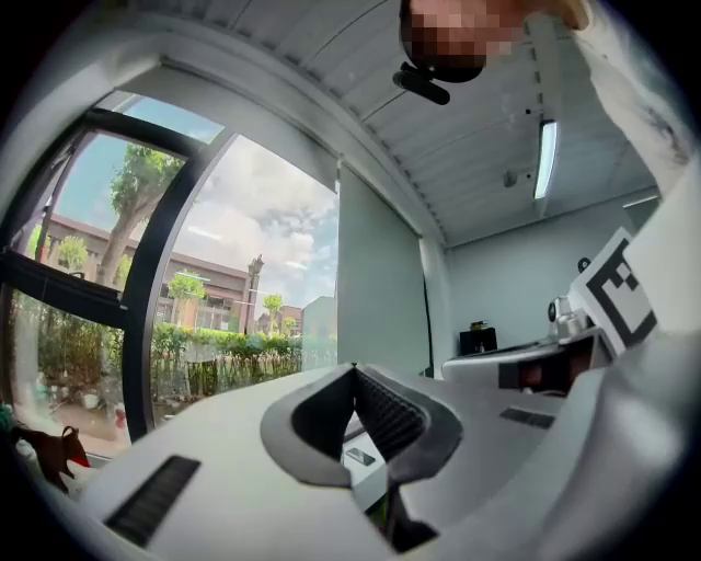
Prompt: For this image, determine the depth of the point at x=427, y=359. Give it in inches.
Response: 71.4in.

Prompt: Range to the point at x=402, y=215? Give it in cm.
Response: 203.1cm.

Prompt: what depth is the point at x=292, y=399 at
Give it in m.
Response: 0.060m.

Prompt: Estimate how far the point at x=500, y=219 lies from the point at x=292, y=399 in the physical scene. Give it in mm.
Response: 3654mm.

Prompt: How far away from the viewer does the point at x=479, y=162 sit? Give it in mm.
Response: 1419mm.

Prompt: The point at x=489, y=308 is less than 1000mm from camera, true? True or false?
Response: False.

